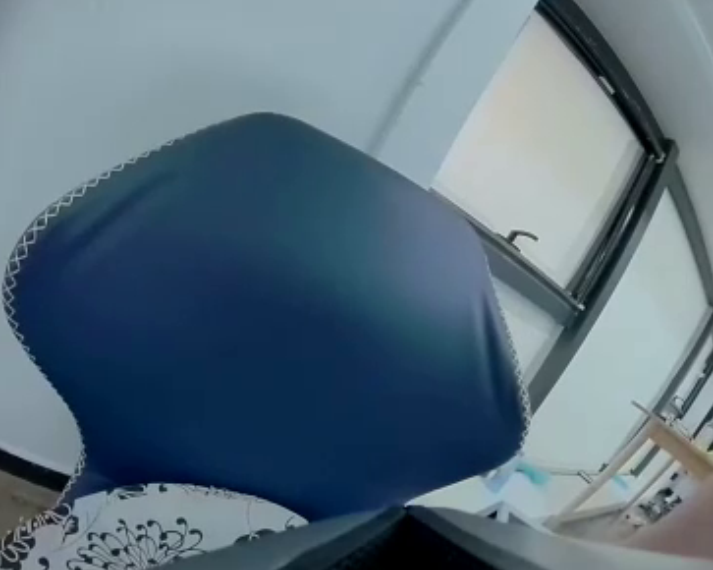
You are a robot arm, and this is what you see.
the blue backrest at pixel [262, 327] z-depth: 9.4 inches.
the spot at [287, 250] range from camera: 9.7 inches.
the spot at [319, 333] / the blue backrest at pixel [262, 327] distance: 1.8 inches.
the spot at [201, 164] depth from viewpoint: 9.3 inches.
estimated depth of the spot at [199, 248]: 8.9 inches.
